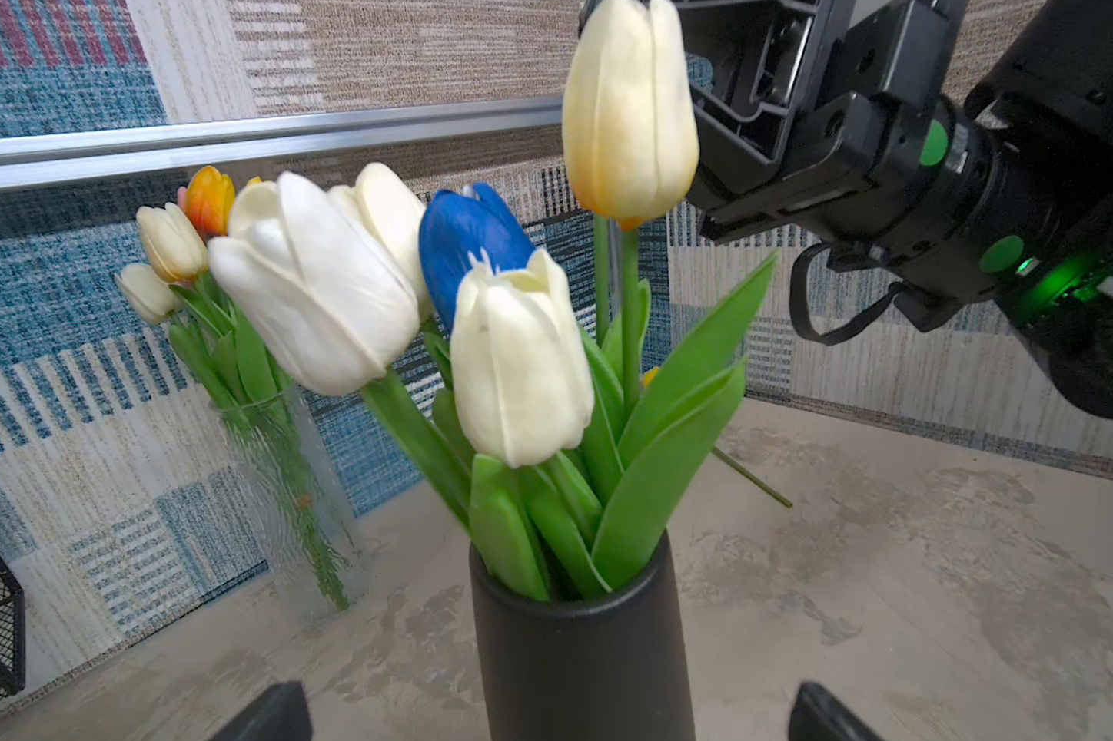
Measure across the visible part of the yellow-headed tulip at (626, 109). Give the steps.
Physical size ≈ 2.9 cm
Edges: (563, 118), (690, 100)
Size in the image = √((690 - 563)² + (118 - 100)²) = 128 px
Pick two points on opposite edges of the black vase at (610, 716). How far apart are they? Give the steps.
Physical size ≈ 7.5 cm
Edges: (490, 730), (691, 708)
Size in the image = √((691 - 490)² + (730 - 708)²) = 202 px
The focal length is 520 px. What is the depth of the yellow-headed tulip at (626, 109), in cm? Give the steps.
Depth = focal length · physical size / size in the image = 520 · 2.9 / 128 = 11.8 cm
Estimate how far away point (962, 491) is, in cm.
49.6
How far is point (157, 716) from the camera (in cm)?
40.7
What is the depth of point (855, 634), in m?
0.379
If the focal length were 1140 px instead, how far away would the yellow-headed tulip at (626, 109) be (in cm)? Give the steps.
Depth = focal length · physical size / size in the image = 1140 · 2.9 / 128 = 25.8 cm
